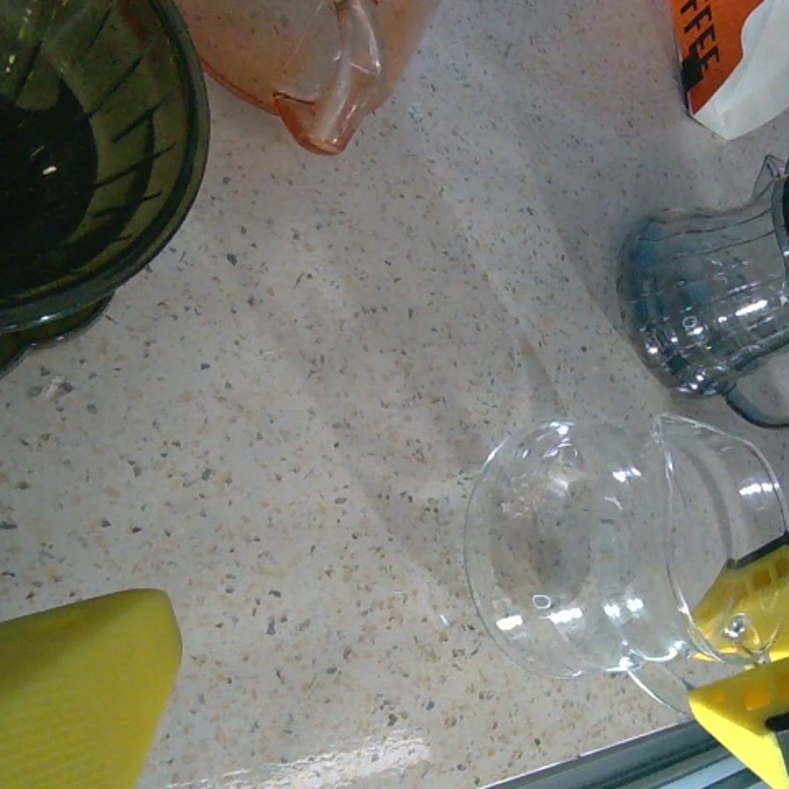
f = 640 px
Q: Of the two objects the grey ribbed server located at x=720, y=296 and the dark green ribbed dripper located at x=46, y=156, which is at the smaller distance from the gripper's fingertips?
A: The dark green ribbed dripper
Q: right or left: where does the dark green ribbed dripper located at x=46, y=156 have to go to get to the coffee bag located at x=745, y=66?
A: Right
Q: Does the coffee bag located at x=745, y=66 need to move down or up in the image so that it reaches the grey ribbed server located at x=720, y=296?
A: Down
Q: quick depth q: does the coffee bag located at x=745, y=66 need to go farther from the cam or closer to the cam to get to the dark green ribbed dripper located at x=46, y=156?
A: Closer
